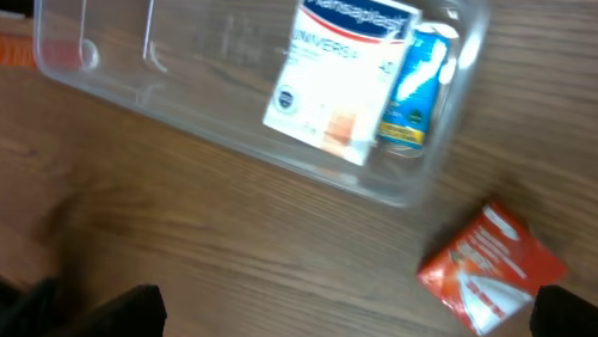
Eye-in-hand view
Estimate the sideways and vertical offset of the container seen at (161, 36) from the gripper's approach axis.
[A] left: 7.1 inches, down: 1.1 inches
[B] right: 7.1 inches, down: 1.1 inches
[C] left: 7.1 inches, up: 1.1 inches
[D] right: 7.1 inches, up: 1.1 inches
C
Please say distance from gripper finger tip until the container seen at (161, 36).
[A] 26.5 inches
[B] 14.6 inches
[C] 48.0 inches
B
